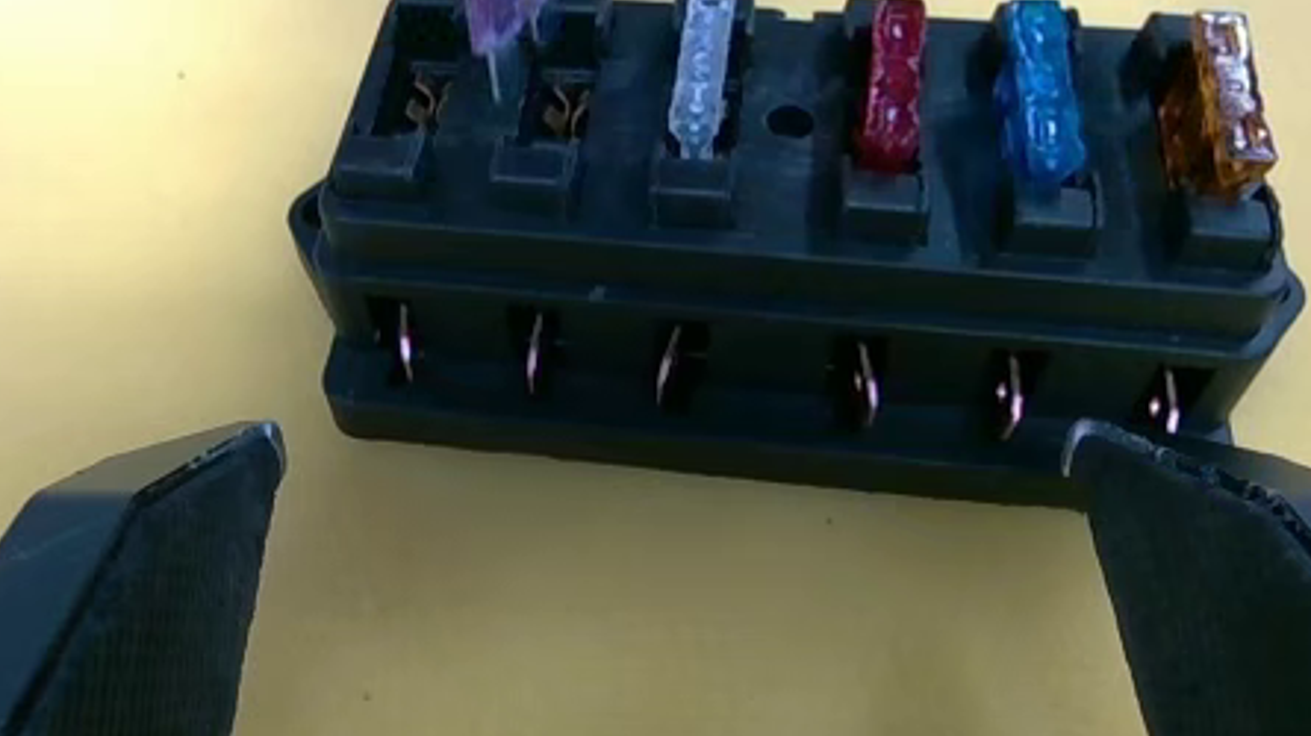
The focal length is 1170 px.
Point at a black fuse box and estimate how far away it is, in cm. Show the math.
Pixel: (549, 284)
Opposite edges: (292, 210), (1292, 272)
Span in pixels = √((1292 - 292)² + (272 - 210)²) = 1002 px
Real span ≈ 10.4 cm
Distance from the camera = focal length · real span / span in pixels = 1170 · 10.4 / 1002 = 12.1 cm
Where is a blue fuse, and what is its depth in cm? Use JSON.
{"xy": [1041, 113], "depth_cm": 10.5}
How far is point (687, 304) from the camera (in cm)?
11.1
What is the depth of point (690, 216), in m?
0.108
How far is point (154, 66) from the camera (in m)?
0.165
